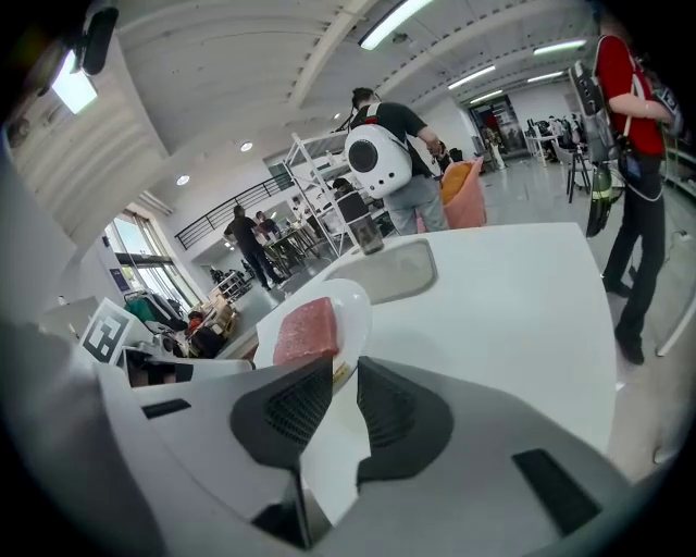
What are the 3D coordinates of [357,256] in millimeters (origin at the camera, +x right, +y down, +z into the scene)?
(39, -82, 652)

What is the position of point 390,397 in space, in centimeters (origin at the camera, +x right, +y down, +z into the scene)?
(2.2, 6.0, 7.0)

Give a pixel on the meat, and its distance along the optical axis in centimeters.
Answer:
[307,331], 13.9 centimeters

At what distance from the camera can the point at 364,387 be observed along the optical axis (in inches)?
3.73

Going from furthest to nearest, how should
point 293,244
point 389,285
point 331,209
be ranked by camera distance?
point 293,244 → point 331,209 → point 389,285

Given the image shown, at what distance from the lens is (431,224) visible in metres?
1.008

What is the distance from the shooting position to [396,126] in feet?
2.321

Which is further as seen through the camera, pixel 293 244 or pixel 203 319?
pixel 293 244

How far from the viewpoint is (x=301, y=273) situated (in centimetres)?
306.8

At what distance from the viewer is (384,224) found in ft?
8.157

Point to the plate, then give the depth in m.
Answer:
(353, 305), 0.144 m

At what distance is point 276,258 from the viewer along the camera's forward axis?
323.6 centimetres

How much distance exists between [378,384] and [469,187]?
5.146ft

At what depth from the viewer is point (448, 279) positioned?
0.287 meters

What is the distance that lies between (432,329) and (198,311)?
10.690 feet

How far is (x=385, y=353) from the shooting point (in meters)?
0.231

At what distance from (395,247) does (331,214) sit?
187.5 centimetres

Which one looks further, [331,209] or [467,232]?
[331,209]

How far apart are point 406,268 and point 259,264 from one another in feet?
10.991
